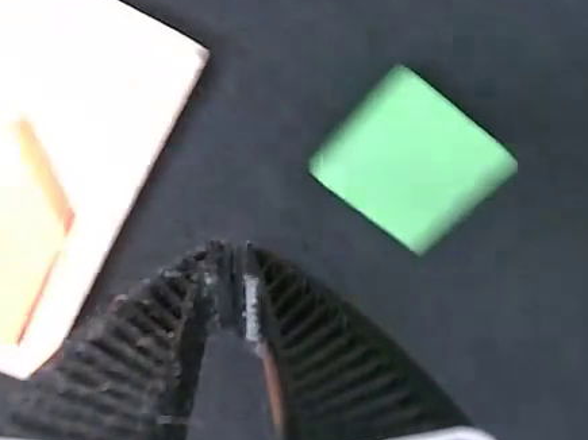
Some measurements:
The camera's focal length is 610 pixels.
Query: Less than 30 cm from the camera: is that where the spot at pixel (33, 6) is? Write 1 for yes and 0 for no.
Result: 1
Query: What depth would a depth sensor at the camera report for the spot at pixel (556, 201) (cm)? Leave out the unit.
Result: 17.7
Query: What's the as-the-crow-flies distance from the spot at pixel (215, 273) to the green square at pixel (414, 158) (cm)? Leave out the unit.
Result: 6.9
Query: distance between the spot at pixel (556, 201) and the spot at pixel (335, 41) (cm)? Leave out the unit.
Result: 7.9
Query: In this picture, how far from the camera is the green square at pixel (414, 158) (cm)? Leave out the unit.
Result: 16.2
